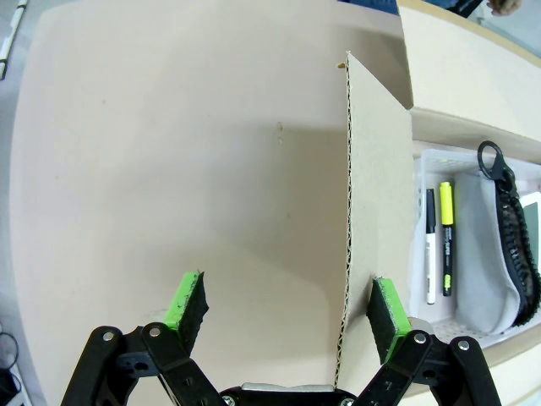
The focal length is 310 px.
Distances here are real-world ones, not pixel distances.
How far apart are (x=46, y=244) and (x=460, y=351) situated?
1.229 ft

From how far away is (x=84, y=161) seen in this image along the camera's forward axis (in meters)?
0.285

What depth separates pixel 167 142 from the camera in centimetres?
29.6

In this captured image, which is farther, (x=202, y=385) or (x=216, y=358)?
(x=216, y=358)

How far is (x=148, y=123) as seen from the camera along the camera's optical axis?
0.960 feet

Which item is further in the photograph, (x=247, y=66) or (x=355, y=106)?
(x=247, y=66)

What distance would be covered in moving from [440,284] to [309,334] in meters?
0.172

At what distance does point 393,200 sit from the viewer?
16.1 centimetres

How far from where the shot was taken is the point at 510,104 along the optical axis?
230mm

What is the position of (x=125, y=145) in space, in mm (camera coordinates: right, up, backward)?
(-151, 65, -290)

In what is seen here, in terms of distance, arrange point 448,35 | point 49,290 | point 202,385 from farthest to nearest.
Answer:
1. point 49,290
2. point 448,35
3. point 202,385

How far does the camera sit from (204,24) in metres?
0.296

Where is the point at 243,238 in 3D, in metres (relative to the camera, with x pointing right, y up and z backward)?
(-0.027, -0.031, -0.309)

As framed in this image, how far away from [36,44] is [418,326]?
0.466m

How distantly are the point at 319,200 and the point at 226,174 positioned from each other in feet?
0.326

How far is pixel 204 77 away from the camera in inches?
11.75

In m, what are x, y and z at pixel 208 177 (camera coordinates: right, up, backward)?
(-0.062, 0.030, -0.303)

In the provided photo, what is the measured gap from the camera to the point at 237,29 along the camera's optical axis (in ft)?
0.987

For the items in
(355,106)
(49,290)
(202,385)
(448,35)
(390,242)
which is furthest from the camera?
(49,290)

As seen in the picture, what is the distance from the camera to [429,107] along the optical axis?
0.706ft

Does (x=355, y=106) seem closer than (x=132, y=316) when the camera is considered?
Yes

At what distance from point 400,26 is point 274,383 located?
1.545ft

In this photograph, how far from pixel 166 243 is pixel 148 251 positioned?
0.88 inches
